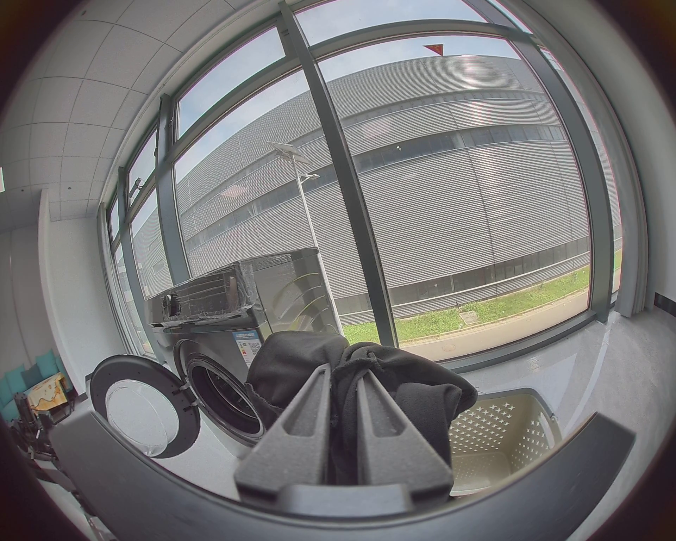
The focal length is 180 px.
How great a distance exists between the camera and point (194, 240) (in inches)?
47.88

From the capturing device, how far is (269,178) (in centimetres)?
94.7

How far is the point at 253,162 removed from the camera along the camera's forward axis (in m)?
0.96

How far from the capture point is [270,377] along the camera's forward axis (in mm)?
104

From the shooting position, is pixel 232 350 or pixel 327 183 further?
pixel 327 183

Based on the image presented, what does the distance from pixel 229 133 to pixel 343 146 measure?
3.130 ft

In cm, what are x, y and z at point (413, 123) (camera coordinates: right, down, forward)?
(34.8, -68.5, 67.1)

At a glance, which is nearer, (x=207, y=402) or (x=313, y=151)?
(x=207, y=402)

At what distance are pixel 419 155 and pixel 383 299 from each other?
669mm

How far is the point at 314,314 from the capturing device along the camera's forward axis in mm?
524

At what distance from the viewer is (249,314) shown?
309 millimetres

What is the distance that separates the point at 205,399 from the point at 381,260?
2.965ft

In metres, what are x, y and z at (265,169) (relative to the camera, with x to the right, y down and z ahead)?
(-0.429, -0.598, 0.947)

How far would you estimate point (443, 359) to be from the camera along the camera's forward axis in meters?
0.87

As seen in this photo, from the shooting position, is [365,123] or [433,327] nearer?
[365,123]

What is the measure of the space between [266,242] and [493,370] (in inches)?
56.38

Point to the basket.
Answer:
(508,429)

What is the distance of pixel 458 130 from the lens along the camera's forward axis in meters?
0.63
